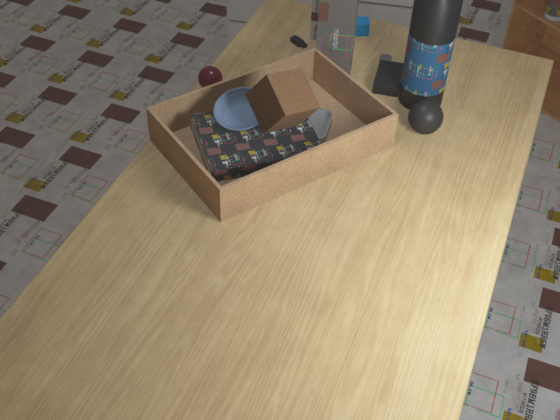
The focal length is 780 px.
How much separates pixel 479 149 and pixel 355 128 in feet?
0.775

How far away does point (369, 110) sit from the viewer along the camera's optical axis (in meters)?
1.487

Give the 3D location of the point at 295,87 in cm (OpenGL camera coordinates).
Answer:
(2.7, 21.3, -135.9)

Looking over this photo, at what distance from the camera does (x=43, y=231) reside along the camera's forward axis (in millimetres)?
2238

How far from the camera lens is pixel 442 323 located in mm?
1180

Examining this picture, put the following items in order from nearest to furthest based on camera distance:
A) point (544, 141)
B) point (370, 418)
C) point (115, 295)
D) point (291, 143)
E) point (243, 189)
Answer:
1. point (370, 418)
2. point (115, 295)
3. point (243, 189)
4. point (291, 143)
5. point (544, 141)

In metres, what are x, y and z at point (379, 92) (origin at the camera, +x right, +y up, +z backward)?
(0.202, 0.240, -1.591)

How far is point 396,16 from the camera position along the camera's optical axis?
270.2 cm

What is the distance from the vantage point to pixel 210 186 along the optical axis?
4.255 ft

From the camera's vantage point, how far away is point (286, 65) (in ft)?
5.089

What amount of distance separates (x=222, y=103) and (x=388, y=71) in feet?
1.271

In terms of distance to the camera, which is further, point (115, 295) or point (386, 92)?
point (386, 92)

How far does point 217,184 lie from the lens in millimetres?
1277

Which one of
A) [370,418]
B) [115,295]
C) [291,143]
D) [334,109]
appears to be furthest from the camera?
[334,109]

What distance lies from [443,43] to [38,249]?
4.259ft

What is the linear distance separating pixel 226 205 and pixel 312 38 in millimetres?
593

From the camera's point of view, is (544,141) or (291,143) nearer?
(291,143)

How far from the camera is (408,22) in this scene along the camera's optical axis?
8.892 ft

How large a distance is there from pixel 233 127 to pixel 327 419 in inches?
22.86

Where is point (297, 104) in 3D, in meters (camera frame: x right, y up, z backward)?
(0.031, 0.182, -1.347)

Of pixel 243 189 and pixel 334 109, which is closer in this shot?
pixel 243 189

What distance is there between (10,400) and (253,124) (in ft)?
2.071

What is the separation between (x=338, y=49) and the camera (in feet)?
5.160
